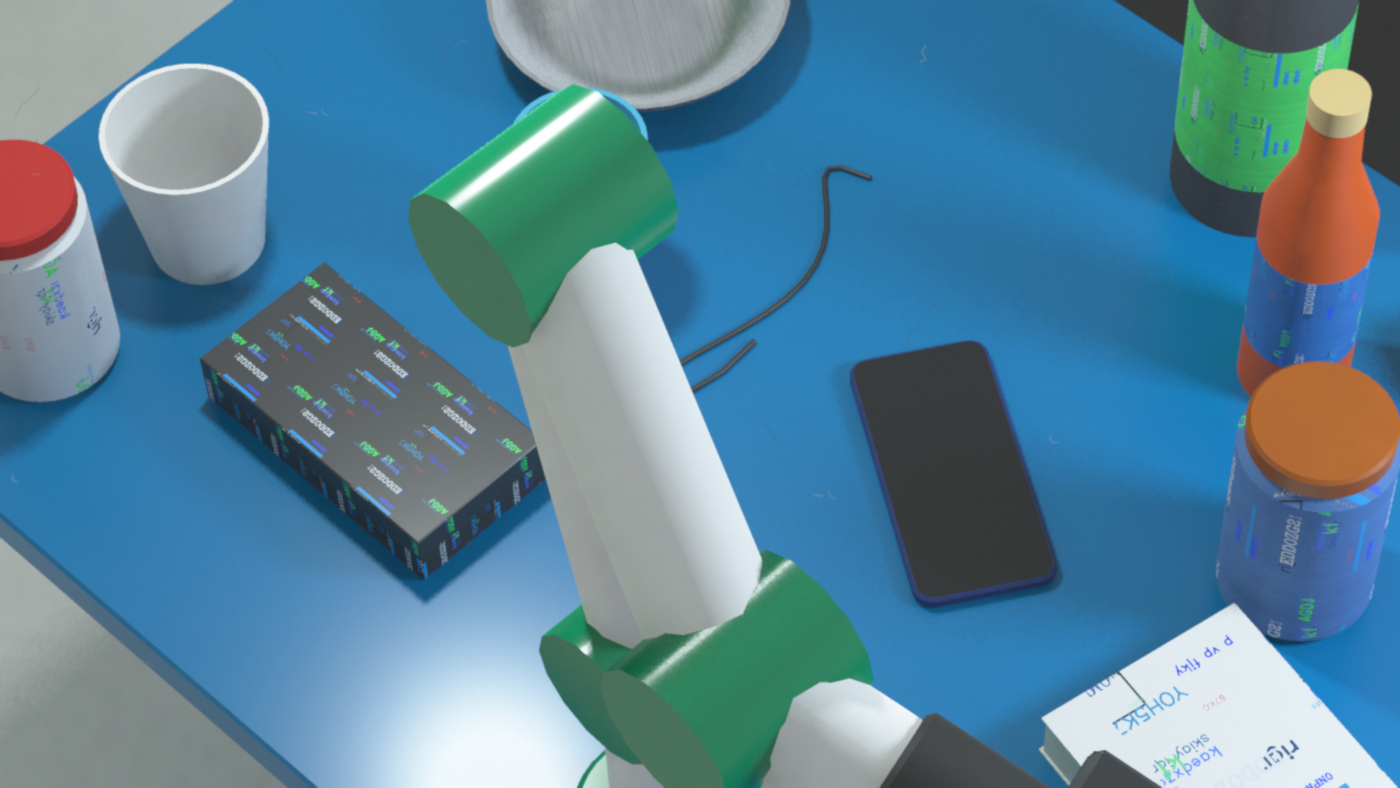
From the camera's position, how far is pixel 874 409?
6.546 ft

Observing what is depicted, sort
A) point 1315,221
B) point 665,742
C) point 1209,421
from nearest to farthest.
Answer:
point 665,742 < point 1315,221 < point 1209,421

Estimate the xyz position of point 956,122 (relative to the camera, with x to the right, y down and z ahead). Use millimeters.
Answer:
(146, -155, 2121)

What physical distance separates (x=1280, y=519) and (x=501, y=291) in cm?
51.1

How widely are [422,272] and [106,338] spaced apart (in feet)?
0.590

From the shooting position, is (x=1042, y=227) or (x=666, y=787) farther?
(x=1042, y=227)

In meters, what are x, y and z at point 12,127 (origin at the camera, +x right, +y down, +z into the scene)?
(-0.555, -0.215, 3.004)

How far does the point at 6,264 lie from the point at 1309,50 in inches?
26.99

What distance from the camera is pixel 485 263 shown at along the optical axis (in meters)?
1.476

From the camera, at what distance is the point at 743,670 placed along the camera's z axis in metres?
1.458

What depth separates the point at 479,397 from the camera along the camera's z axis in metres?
1.973

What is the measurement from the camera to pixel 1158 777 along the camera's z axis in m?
1.832

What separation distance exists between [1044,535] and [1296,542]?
15.9 cm

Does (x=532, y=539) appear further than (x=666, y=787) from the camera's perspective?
Yes

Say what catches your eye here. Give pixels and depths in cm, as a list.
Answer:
- phone [952, 474]: 196.9 cm
- bottle [1313, 240]: 187.9 cm

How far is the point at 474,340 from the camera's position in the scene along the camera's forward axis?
2.040 m

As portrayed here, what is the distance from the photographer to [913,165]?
6.901 ft

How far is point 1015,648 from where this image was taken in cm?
191.5
